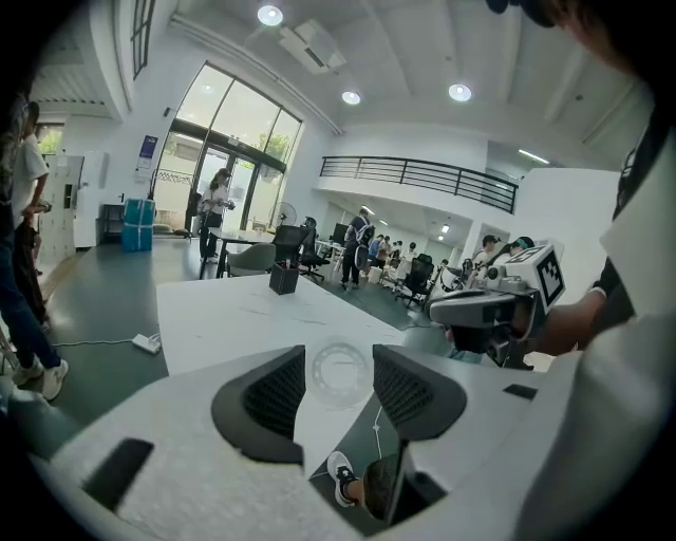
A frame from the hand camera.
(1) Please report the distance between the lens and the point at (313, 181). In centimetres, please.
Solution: About 548.0 centimetres.
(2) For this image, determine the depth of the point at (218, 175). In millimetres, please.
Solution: 2114 millimetres, roughly.
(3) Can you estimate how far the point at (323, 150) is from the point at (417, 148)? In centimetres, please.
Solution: Around 338.5 centimetres.
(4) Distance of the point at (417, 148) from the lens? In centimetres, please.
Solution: I'd estimate 376.7 centimetres.
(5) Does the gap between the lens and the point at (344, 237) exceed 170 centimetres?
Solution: yes
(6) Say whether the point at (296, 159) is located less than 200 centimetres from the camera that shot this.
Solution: no
